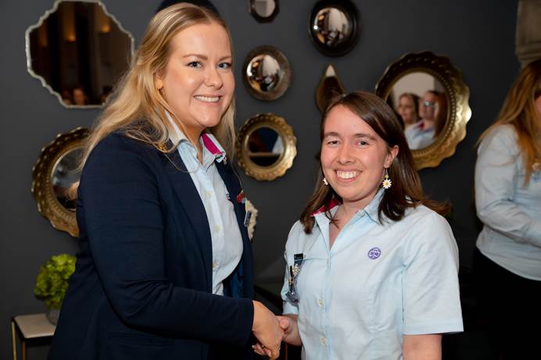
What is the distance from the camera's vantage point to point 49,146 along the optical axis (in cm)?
309

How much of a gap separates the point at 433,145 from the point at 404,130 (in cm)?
24

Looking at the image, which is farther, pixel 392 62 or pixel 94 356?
pixel 392 62

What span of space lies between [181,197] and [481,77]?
3216 millimetres

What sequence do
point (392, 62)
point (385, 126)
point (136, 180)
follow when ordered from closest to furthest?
1. point (136, 180)
2. point (385, 126)
3. point (392, 62)

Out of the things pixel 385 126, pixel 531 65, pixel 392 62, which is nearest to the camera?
pixel 385 126

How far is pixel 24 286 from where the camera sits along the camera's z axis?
10.5ft

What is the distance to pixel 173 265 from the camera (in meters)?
1.45

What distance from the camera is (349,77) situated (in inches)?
148

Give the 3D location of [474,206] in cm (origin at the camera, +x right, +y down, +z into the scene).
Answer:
(141, 18, 409)

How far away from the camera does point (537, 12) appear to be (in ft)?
13.2

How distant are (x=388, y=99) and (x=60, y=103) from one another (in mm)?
1999

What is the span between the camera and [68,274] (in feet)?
9.41

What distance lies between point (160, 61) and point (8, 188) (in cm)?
192

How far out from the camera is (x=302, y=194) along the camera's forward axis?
3.72 m

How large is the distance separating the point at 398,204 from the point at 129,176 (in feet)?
2.49

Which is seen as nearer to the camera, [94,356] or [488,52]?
[94,356]

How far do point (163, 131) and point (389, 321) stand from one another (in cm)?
78

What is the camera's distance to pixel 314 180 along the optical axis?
371 centimetres

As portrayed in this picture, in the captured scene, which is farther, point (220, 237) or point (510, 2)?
point (510, 2)

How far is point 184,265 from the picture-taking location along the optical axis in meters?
1.47

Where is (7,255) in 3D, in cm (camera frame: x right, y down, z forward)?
(-140, 40, 315)

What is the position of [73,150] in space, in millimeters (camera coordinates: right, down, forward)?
(-1054, -159, 3162)
